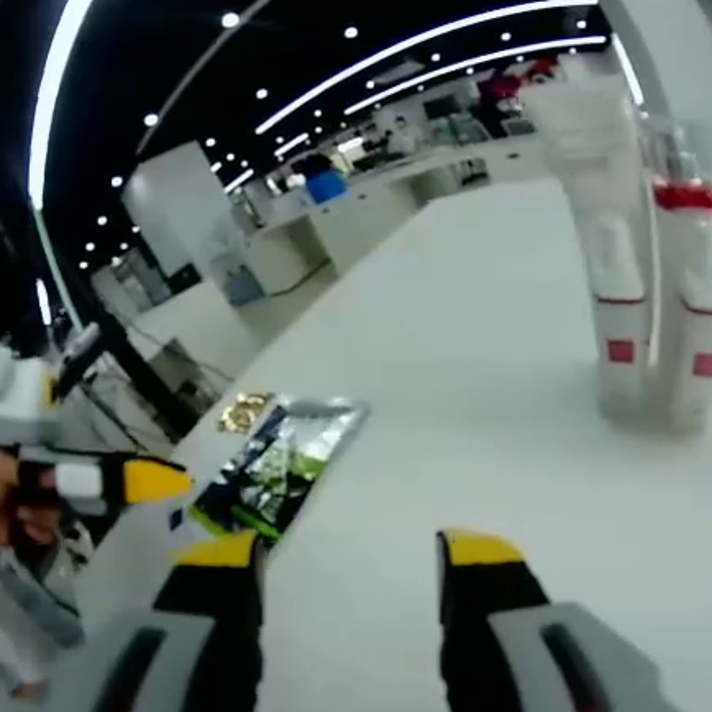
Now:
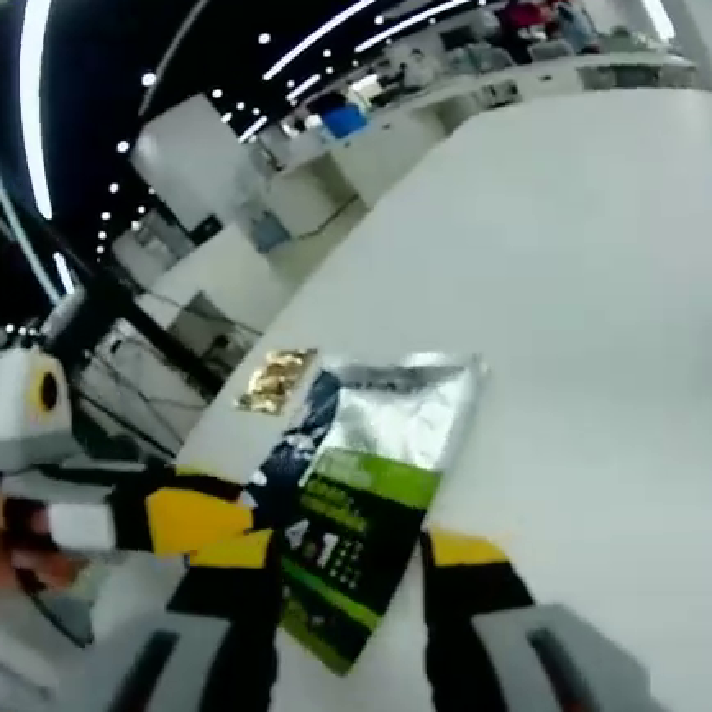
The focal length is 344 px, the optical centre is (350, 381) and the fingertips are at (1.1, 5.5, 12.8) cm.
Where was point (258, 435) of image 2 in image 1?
[231, 447]
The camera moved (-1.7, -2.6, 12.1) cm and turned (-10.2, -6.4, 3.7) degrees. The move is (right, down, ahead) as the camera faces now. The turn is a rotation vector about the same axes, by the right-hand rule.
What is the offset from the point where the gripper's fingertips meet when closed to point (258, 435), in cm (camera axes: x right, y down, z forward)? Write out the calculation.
Match in image 1: (231, 447)
Lens distortion: small
With the camera's turn undone = (231, 447) rotated by (10.2, 6.4, -3.7) degrees = (277, 390)
Disparity in y = 390 − 435 = -45 px
Pixels from centre = 390 − 381 = 9 px
Depth = (focal length × move down − pixels from centre × move ahead) / disparity = (344 × (-2.6) − 9 × 12.1) / (-45) = (-894.4 − 108.9) / (-45) = -1003.3 / (-45) = 22.3 cm
Right of the camera ≈ -6.1 cm
Down from the camera ≈ 3.6 cm
From the fingertips = (right, down, depth) − fingertips = (-6.1, 3.6, 22.3) − (1.1, 5.5, 12.8) = (-7.2, -1.9, 9.5) cm
Would closing now pinch that exact spot? no
